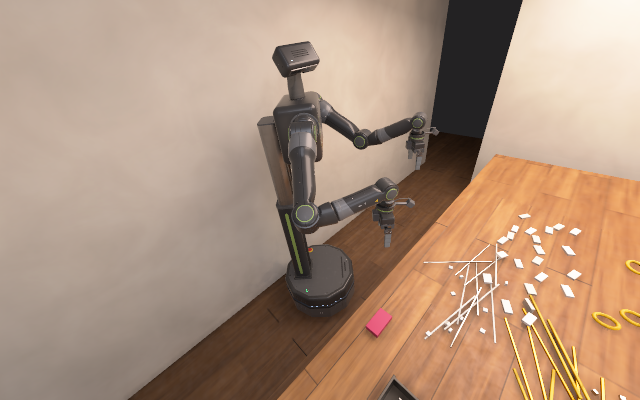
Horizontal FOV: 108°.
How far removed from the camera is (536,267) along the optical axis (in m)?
1.038

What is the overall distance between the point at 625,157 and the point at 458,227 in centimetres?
150.5

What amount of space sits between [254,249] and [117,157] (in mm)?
994

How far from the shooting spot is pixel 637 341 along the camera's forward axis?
2.549ft

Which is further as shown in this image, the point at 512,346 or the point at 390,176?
the point at 390,176

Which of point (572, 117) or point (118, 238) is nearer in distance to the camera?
point (118, 238)

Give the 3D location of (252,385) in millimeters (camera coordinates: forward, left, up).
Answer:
(1437, 414, -1138)

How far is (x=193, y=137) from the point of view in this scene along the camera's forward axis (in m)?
1.198

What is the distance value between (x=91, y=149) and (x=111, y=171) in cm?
10.8

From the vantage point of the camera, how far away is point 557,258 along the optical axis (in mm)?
1061

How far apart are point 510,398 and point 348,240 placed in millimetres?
1661

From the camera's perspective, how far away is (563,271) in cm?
100.7

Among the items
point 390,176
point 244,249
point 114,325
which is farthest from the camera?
point 390,176

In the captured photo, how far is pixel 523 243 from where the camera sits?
3.773 ft

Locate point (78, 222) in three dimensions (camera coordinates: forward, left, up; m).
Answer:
(1.006, 1.037, -0.097)

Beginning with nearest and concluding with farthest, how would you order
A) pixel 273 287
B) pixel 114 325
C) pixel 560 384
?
1. pixel 560 384
2. pixel 114 325
3. pixel 273 287

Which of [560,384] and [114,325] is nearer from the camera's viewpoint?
[560,384]

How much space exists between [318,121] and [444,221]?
913 mm

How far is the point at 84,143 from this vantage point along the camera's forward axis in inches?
36.81

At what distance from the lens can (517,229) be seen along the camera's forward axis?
1213 millimetres

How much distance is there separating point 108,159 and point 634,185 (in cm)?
279.7

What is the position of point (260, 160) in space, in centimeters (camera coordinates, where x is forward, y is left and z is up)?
(151.5, 38.5, 25.6)

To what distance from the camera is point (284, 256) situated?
2005 millimetres
